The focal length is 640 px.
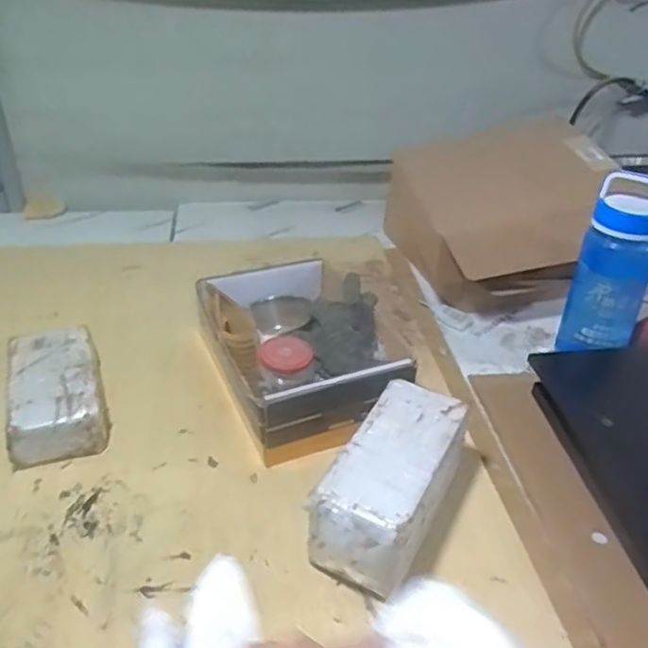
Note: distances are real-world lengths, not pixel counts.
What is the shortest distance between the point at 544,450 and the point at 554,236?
1.164 ft

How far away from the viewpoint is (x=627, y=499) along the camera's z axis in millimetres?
766

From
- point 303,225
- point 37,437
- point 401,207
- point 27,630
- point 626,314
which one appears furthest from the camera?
point 303,225

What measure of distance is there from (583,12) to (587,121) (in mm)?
239

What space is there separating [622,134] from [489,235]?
742 mm

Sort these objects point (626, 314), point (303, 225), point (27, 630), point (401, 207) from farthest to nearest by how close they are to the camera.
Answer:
point (303, 225) > point (401, 207) > point (626, 314) > point (27, 630)

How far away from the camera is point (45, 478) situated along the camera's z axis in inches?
30.26

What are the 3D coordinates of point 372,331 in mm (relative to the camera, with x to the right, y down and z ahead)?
(68, 10, 904)

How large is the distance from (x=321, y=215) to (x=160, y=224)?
14.12 inches

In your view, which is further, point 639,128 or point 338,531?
point 639,128

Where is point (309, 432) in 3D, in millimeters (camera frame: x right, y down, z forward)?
(-18, 134, 793)

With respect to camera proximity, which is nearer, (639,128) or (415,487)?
(415,487)

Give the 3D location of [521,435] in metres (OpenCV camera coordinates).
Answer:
(0.268, 0.152, 0.871)

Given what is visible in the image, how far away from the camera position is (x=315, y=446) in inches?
31.45

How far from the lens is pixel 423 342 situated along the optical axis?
103.5 cm

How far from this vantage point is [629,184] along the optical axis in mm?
915

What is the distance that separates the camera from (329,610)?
24.72 inches

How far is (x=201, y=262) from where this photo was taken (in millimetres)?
1212

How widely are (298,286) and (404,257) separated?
0.34 metres

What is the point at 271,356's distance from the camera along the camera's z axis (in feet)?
2.61

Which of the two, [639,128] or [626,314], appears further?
[639,128]

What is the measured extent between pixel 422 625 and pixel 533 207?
795mm

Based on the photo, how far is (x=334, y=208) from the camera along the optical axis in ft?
4.83
